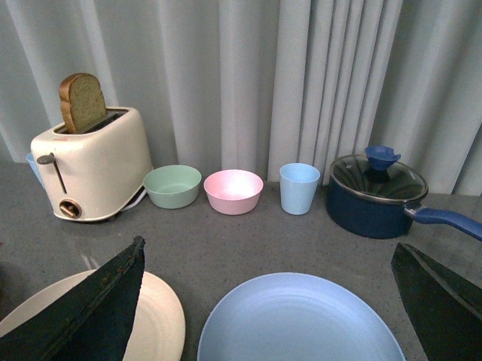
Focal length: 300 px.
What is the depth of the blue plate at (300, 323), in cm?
36.3
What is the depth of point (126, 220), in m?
0.561
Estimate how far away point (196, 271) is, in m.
0.456
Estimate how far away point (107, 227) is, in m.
0.544
